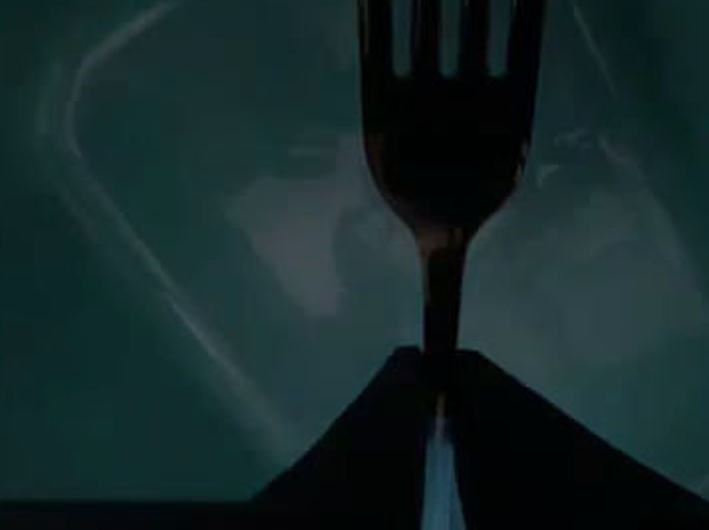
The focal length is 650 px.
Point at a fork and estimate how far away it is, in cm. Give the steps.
Position in the image: (447, 122)
Edge pixels: (364, 135), (529, 135)
Apparent size = 529 - 364 = 165 px
Physical size: about 2.5 cm
Distance = focal length * physical size / apparent size = 650 * 2.5 / 165 = 9.8 cm
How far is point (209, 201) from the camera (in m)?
0.144
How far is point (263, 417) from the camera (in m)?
0.170
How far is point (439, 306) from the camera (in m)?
0.102
